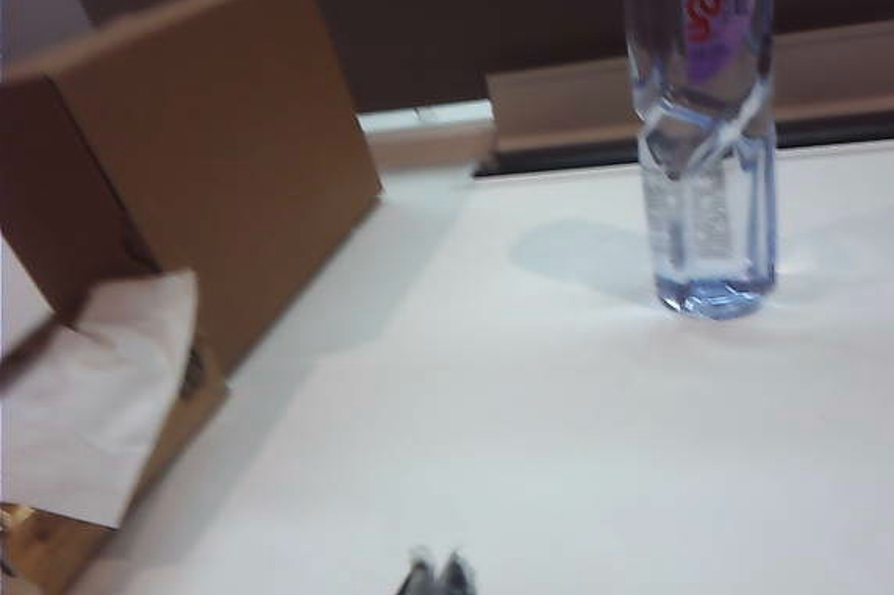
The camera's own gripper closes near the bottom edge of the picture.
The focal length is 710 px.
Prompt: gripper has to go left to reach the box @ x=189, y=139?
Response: yes

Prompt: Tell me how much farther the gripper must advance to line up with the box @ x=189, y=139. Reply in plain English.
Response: 29.7cm more.

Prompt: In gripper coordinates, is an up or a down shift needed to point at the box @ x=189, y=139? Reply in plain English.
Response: Shift down.

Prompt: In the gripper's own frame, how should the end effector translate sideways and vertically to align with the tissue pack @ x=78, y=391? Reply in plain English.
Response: Shift 17.8cm to the left and 11.3cm down.

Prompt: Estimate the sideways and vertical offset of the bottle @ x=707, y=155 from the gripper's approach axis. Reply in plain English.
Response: It's 9.3cm to the right and 3.3cm down.

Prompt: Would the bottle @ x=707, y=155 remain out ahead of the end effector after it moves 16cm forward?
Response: yes

